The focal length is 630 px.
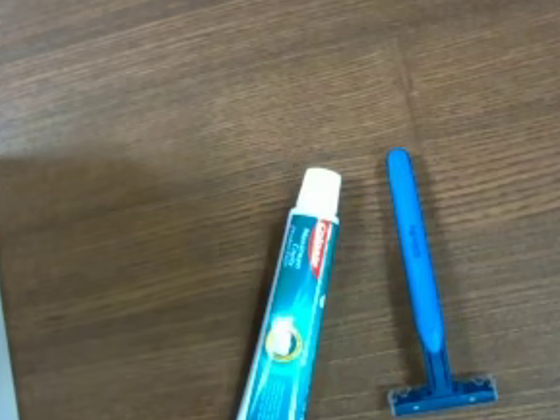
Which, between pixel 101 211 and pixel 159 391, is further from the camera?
pixel 101 211

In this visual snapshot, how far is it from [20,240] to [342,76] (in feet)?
0.585

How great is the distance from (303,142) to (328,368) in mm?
106

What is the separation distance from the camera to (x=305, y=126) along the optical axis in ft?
0.994

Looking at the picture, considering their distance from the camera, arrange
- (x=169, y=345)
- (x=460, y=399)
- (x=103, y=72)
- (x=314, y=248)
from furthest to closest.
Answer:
(x=103, y=72)
(x=169, y=345)
(x=314, y=248)
(x=460, y=399)

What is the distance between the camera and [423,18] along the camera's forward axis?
0.307 meters

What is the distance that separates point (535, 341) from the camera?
0.252m

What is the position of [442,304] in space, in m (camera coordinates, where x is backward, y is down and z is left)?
(-0.264, 0.041, -0.070)

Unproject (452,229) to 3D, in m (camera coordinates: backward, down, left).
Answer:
(-0.273, 0.009, -0.076)

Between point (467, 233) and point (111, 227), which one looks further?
point (111, 227)

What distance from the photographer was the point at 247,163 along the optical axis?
303 mm

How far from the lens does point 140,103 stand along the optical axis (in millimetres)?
326

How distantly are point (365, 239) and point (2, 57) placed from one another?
225 mm

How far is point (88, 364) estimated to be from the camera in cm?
29.0

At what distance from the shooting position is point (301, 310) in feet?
0.846

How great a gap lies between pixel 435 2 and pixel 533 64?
0.057 m

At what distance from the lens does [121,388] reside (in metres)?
0.283

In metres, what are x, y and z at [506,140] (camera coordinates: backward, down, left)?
(-0.280, -0.031, -0.102)

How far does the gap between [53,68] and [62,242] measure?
0.098m

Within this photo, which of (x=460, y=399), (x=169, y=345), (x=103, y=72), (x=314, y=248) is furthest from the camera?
(x=103, y=72)

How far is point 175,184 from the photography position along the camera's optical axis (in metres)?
0.308

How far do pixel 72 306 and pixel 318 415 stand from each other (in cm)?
12.8
